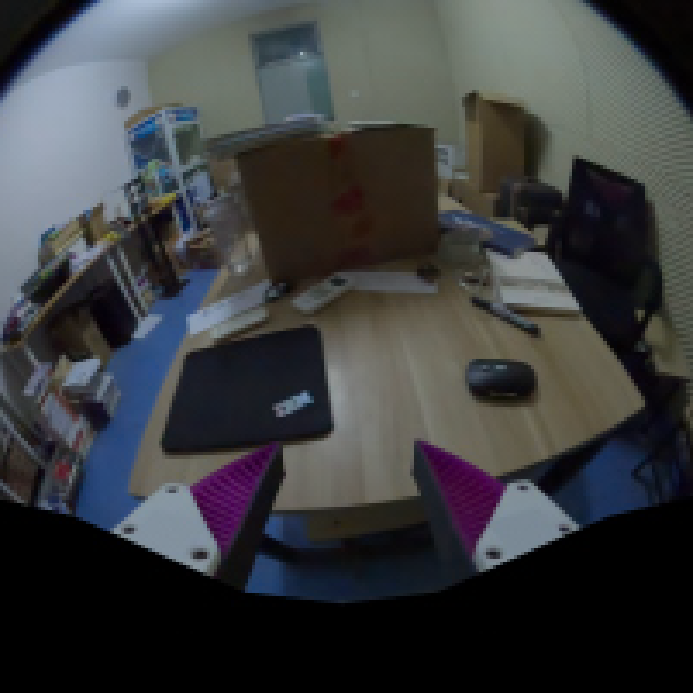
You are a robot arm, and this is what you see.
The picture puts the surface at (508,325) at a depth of 45.9 centimetres.
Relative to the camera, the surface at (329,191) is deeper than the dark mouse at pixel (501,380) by 19.4 centimetres.
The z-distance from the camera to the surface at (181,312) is 213.3 centimetres.
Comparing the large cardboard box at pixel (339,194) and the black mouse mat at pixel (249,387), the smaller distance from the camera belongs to the black mouse mat.
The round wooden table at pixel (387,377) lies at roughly 41.9 centimetres from the camera.
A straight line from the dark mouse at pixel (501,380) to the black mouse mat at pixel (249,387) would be 35.1 centimetres long.
